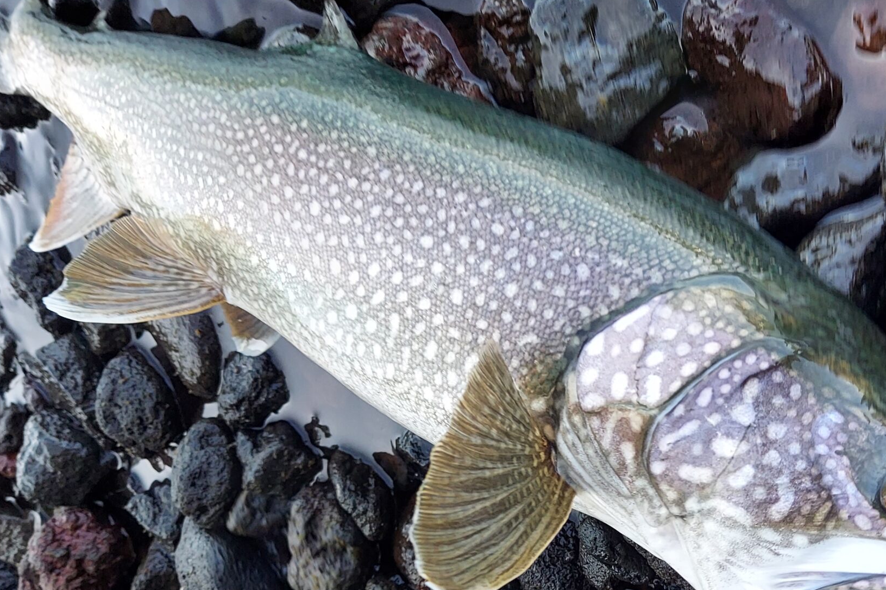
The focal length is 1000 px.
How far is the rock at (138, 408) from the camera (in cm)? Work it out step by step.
Edge pixels: (103, 368), (168, 445)
Actual size ~ 5.8 cm
Apparent size = sqrt((168 - 103)**2 + (445 - 368)**2) = 101 px
Depth = focal length * actual size / apparent size = 1000 * 5.8 / 101 = 57.4 cm
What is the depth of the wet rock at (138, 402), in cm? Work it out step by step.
Edge pixels: (103, 367), (168, 445)
Actual size ~ 5.8 cm
Apparent size = sqrt((168 - 103)**2 + (445 - 367)**2) = 102 px
Depth = focal length * actual size / apparent size = 1000 * 5.8 / 102 = 56.9 cm
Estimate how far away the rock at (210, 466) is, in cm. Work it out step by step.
Edge pixels: (216, 418), (198, 525)
Actual size ~ 5.8 cm
Apparent size = sqrt((216 - 198)**2 + (525 - 418)**2) = 109 px
Depth = focal length * actual size / apparent size = 1000 * 5.8 / 109 = 53.2 cm
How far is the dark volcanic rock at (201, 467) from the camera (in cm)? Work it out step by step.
Edge pixels: (216, 418), (197, 525)
Actual size ~ 5.7 cm
Apparent size = sqrt((216 - 197)**2 + (525 - 418)**2) = 109 px
Depth = focal length * actual size / apparent size = 1000 * 5.7 / 109 = 52.3 cm
